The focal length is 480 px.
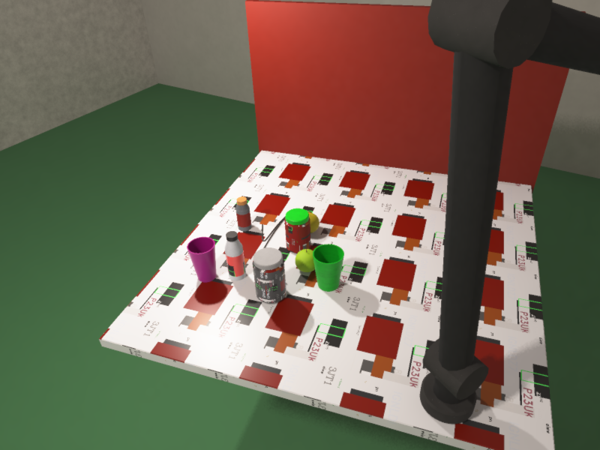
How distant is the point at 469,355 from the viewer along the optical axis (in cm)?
84.0

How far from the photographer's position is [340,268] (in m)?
1.204

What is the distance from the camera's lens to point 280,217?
4.996 ft

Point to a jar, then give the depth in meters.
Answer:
(297, 230), 1.316 meters

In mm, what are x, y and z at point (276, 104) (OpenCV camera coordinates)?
(-88, -447, 1766)

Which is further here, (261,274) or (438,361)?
(261,274)

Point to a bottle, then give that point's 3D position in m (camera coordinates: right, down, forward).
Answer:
[243,214], at (-0.170, -0.030, 1.431)

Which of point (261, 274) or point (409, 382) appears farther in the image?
point (261, 274)

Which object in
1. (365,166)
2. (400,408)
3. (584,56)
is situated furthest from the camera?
(365,166)

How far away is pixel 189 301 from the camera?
123.0 centimetres

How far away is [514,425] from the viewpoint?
3.031 feet

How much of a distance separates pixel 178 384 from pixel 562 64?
197.1 centimetres

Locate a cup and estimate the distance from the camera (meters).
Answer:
(328, 271), 1.187 meters

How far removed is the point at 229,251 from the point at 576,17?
0.907 m

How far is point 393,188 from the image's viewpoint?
163.8cm

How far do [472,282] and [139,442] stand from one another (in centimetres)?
167.4

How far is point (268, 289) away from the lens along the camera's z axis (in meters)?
1.178

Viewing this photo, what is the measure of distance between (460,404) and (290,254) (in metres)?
0.618

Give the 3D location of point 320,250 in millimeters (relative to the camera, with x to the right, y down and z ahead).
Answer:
(54, 67, 1235)

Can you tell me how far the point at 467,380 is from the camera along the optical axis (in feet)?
2.808
